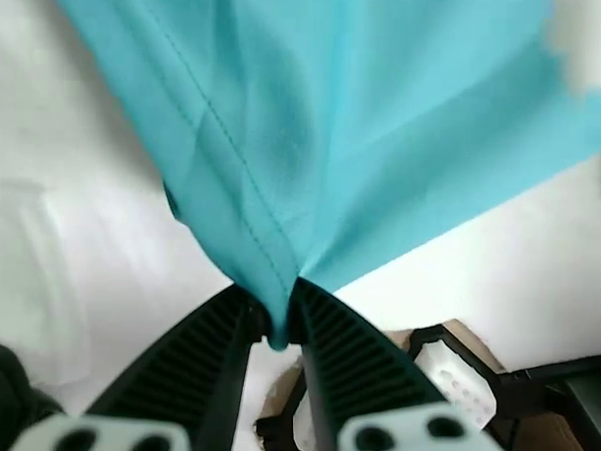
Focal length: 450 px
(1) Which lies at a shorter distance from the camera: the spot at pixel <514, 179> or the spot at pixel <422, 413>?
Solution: The spot at pixel <422, 413>
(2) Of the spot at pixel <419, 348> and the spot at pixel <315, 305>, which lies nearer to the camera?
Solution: The spot at pixel <315, 305>
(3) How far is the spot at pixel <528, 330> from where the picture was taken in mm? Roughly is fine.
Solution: 235mm
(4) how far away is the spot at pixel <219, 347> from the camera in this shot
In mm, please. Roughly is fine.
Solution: 99mm
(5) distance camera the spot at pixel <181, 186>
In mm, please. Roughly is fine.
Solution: 130mm
